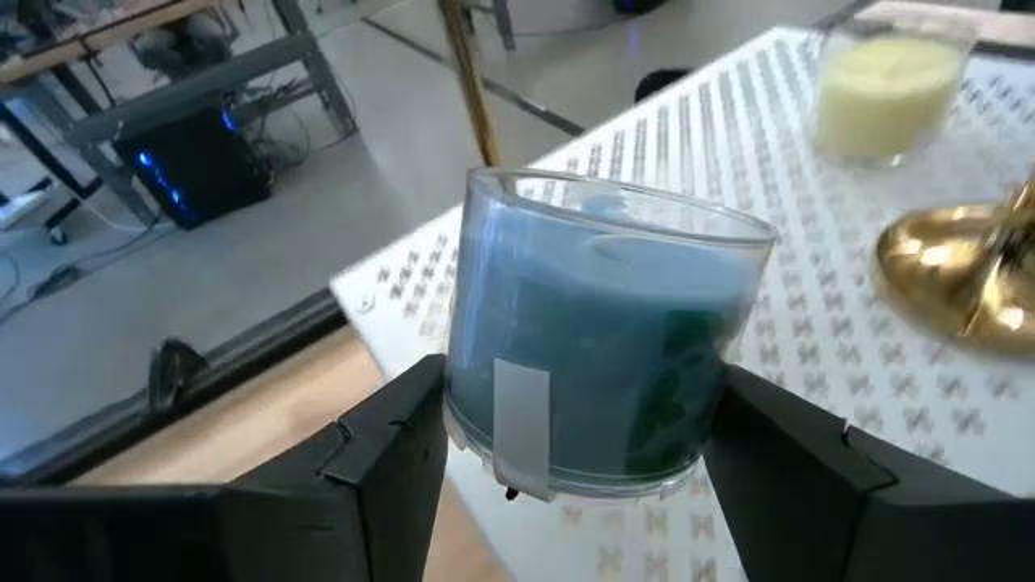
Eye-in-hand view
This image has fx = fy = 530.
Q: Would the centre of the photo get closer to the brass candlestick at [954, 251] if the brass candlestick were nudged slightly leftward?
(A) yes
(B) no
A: (A) yes
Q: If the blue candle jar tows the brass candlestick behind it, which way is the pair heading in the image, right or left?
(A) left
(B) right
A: (A) left
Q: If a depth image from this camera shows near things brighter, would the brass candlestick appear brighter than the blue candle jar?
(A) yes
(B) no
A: (B) no
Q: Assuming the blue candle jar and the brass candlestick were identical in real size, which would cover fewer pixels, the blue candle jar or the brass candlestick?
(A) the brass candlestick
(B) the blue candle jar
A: (A) the brass candlestick
